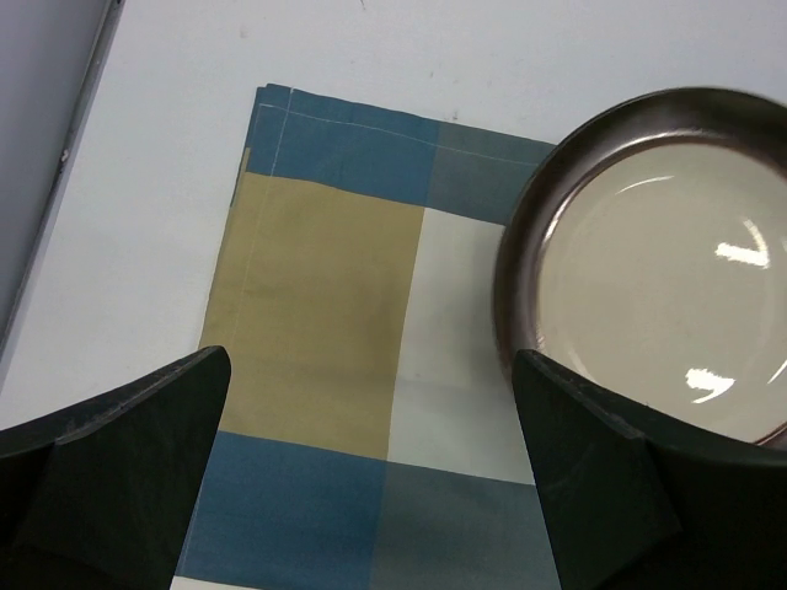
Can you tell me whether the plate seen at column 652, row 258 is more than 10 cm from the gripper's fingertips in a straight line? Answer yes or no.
Yes.
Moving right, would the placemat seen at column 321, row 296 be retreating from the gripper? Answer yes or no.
No.
